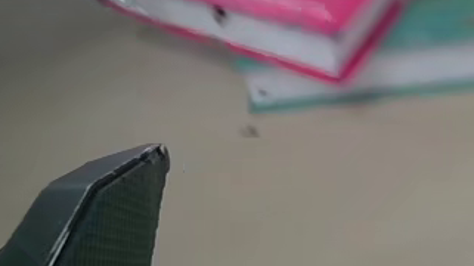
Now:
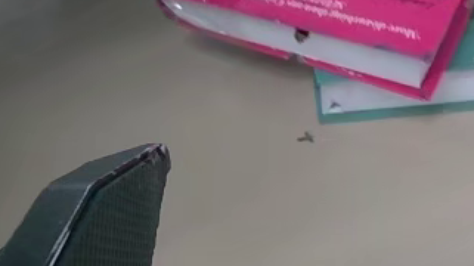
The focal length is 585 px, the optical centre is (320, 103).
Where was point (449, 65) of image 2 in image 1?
[379, 47]
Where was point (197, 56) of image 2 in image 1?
[141, 53]
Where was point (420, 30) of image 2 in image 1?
[343, 10]
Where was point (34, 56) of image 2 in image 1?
out of view
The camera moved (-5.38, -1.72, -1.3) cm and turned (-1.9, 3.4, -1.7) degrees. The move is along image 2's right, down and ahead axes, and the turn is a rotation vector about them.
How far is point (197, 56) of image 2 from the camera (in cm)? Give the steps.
Same point in image 1: (141, 53)
Lens distortion: small
Without the rotation = (141, 53) rotated by (1.9, -3.4, 1.7) degrees = (103, 26)
Disparity in x = 103 - 197 = -94 px
Pixels from centre = 103 - 320 = -217 px
Depth = (focal length * move right - pixels from centre * move ahead) / disparity = (585 * (-5.38) - (-217) * (-1.3)) / (-94) = (-3147.3 - 282.1) / (-94) = -3429.4 / (-94) = 36.5 cm
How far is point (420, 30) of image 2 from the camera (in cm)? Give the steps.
Same point in image 1: (343, 10)
Lens distortion: small
Without the rotation = (343, 10) rotated by (1.9, -3.4, 1.7) degrees = (311, -10)
Disparity in x = 311 - 420 = -109 px
Pixels from centre = 311 - 320 = -9 px
Depth = (focal length * move right - pixels from centre * move ahead) / disparity = (585 * (-5.38) - (-9) * (-1.3)) / (-109) = (-3147.3 - 11.7) / (-109) = -3159 / (-109) = 29.0 cm
